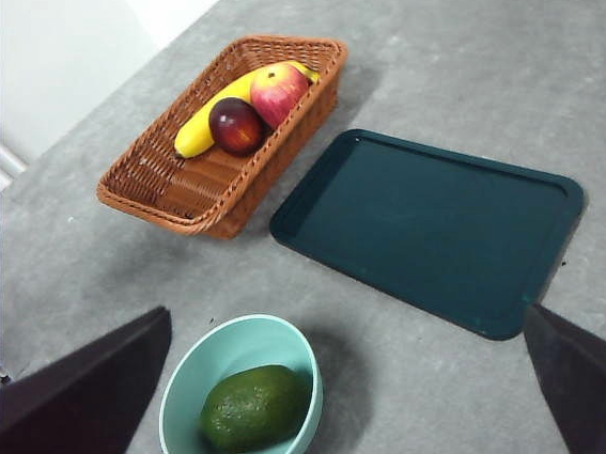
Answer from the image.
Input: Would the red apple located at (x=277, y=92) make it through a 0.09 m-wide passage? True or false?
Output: True
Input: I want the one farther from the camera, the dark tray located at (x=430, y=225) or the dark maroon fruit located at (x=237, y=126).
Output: The dark maroon fruit
